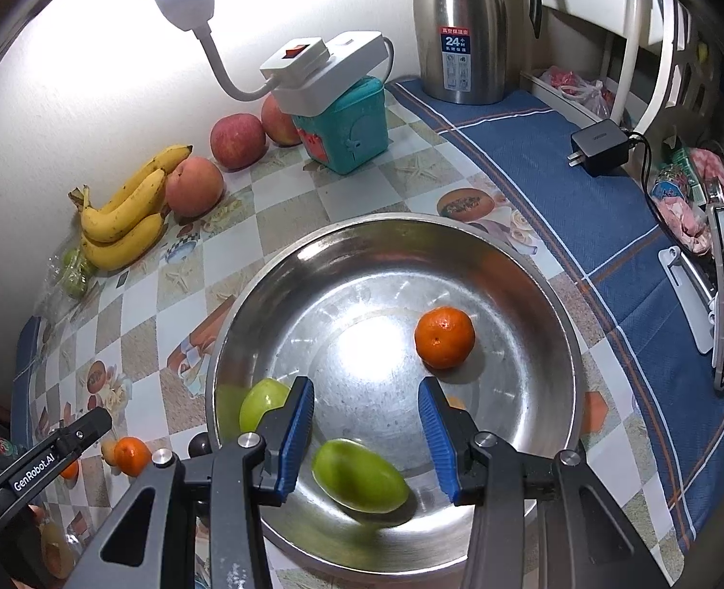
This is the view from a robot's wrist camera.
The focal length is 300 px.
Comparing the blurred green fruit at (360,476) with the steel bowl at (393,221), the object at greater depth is the steel bowl.
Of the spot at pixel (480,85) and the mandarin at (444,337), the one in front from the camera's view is the mandarin at (444,337).
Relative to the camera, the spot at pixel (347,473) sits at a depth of 12.4cm.
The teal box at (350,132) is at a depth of 24.2cm.
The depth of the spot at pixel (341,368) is 19.3cm.
